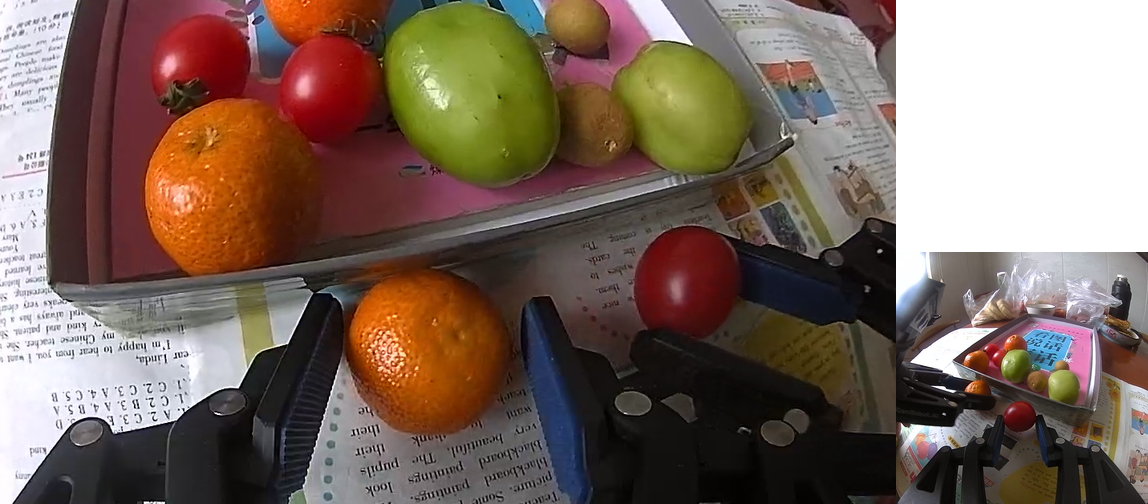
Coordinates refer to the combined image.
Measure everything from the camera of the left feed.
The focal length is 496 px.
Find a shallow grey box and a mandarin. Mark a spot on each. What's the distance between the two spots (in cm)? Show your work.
Shallow grey box: pixel (71, 80), depth ≈ 10.4 cm
Mandarin: pixel (428, 349), depth ≈ 9.8 cm
Difference across the image ≈ 11.4 cm
Depth difference = 10.4 − 9.8 = 0.6 cm
Total distance = √(difference across the image² + depth difference²) = √(11.4² + 0.6²) = 11.4 cm
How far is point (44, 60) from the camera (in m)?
0.145
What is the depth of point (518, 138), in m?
0.119
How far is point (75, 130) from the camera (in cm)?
10.3
